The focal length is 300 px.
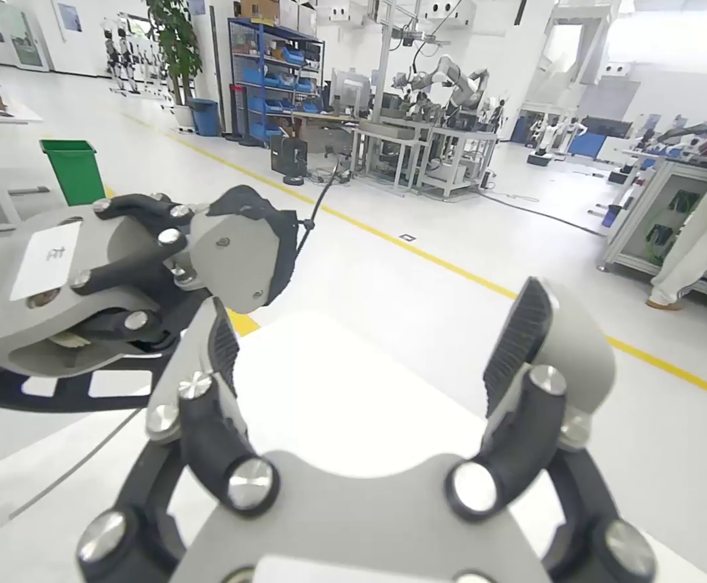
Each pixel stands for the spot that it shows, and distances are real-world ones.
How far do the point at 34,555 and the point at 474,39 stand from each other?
22.823ft

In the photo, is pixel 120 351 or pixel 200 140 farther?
pixel 200 140

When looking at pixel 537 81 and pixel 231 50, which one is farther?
pixel 537 81

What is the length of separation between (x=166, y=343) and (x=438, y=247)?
2.590m

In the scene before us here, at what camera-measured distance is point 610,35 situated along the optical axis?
178.97 inches

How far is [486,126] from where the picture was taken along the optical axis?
144.33 inches

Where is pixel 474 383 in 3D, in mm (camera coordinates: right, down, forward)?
(575, 429, 1376)

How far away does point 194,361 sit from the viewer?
0.089 m

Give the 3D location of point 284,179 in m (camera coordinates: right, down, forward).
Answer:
(-0.815, -1.350, 3.469)

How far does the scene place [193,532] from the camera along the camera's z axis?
0.939 ft

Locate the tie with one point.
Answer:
[321,199]

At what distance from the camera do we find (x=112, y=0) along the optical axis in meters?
4.863

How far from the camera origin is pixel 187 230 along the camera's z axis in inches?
5.25

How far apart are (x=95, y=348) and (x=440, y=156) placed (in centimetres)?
425.4

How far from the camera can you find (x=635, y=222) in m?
2.267

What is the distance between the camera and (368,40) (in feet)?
14.340

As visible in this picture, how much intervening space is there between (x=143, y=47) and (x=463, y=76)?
5563mm

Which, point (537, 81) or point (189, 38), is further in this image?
point (537, 81)
